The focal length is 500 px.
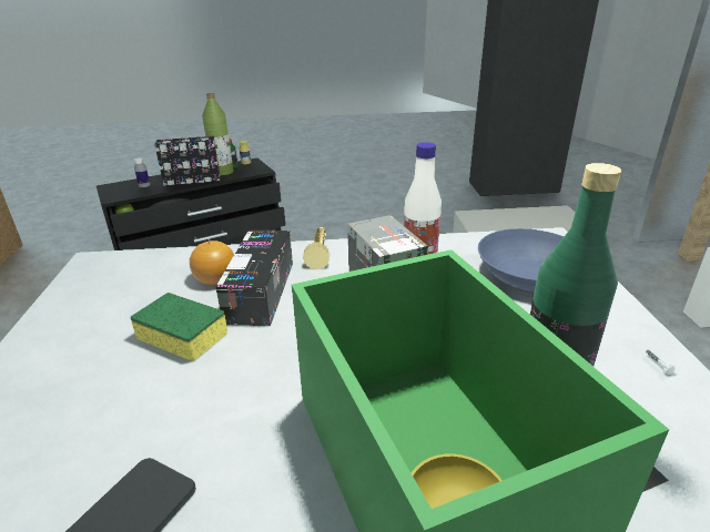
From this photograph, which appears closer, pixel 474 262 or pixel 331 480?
pixel 331 480

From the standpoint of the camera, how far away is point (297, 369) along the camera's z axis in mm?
673

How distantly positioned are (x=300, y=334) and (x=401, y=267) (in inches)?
5.40

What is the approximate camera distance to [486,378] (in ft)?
1.853

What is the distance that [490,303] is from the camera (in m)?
0.525

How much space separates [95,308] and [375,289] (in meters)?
0.504

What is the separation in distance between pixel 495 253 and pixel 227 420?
549 millimetres

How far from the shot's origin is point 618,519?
1.322 ft

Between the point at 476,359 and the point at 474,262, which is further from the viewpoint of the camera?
the point at 474,262

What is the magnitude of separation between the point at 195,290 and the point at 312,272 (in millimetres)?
203

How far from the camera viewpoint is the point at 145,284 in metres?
0.869

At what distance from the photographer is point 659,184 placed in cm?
235.0

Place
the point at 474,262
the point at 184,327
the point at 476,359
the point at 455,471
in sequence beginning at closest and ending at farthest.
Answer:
the point at 455,471
the point at 476,359
the point at 184,327
the point at 474,262

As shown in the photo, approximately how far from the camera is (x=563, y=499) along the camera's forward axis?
34.8 centimetres

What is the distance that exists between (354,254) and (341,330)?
122 millimetres

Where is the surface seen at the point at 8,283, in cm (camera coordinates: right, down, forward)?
(-158.1, 7.8, 226.8)

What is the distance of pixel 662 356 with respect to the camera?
2.242 feet

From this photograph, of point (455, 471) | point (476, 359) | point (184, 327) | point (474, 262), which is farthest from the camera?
point (474, 262)

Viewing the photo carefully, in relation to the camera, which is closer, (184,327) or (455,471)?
(455,471)

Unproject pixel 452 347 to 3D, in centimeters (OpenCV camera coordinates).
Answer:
(12.3, 10.3, 62.9)

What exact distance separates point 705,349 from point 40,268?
2839mm

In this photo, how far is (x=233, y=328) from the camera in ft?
2.475

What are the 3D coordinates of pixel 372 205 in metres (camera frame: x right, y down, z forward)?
(0.103, -0.361, 2.968)
